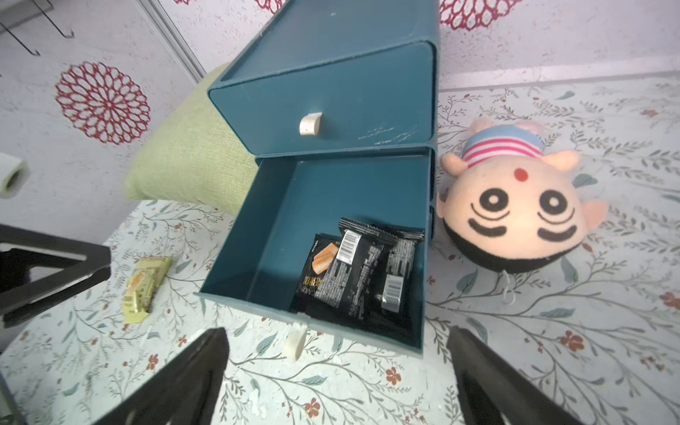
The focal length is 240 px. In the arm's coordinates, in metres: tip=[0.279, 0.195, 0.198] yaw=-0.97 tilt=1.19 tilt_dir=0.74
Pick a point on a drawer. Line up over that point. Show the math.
Drawer: pixel (234, 236)
Going straight down, the gripper lands at: (401, 391)
Gap right in the picture ≈ -0.129 m
Gap up in the picture ≈ 0.110 m
Picture right, in the arm's axes = (cos(yaw), sin(yaw)) = (cos(-0.97), sin(-0.97)) = (0.565, -0.825)
Picture up, in the arm's axes = (-sin(yaw), cos(yaw)) = (0.825, 0.565)
Move = gap right × picture right + gap up × picture up = -0.129 × (0.565, -0.825) + 0.110 × (0.825, 0.565) = (0.018, 0.169) m
Target = tip + move = (0.279, 0.195) + (0.018, 0.169) = (0.297, 0.364) m
Distance to move = √(0.018² + 0.169²) = 0.170 m
Already lined up (within 0.02 m)? 0.170 ≥ 0.02, so no
